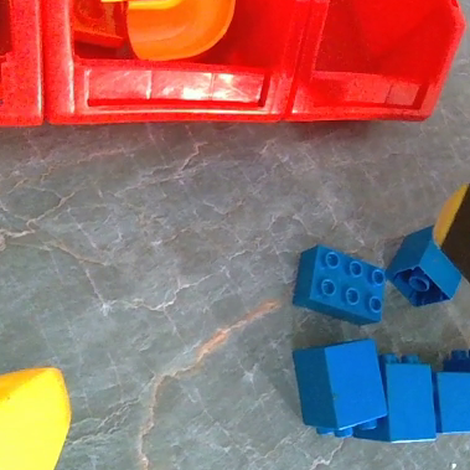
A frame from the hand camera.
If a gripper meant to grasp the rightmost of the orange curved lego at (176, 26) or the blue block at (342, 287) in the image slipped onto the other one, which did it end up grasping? the orange curved lego
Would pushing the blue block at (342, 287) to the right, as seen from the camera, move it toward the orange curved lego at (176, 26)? no
